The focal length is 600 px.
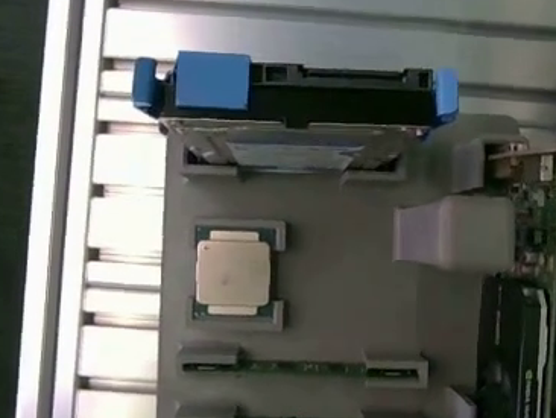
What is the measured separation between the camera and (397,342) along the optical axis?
0.361m

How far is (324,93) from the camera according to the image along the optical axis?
0.221 meters

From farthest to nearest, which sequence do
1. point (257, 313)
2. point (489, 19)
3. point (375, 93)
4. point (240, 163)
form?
point (489, 19), point (257, 313), point (240, 163), point (375, 93)

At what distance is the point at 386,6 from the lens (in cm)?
37.9

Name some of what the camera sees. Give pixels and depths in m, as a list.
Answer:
- grey holder tray (325, 301): 0.363 m
- silver processor (233, 274): 0.352 m

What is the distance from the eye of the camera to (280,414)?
1.183ft

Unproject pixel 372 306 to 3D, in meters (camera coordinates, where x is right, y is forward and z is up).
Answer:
(0.058, 0.363, -0.059)

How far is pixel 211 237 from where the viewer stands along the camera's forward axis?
1.163 feet

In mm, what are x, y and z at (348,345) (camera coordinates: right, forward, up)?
(43, 361, -83)

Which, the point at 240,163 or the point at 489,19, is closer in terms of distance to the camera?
the point at 240,163

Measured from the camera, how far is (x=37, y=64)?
1.254 m

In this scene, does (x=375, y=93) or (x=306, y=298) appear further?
(x=306, y=298)

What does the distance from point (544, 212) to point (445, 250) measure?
96 millimetres

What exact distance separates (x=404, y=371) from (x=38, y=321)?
0.226 meters

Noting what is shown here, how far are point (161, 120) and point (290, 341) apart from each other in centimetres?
18.4

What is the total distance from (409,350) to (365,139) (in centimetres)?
17.1

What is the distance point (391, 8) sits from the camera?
0.378 metres

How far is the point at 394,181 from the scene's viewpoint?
36.6 cm
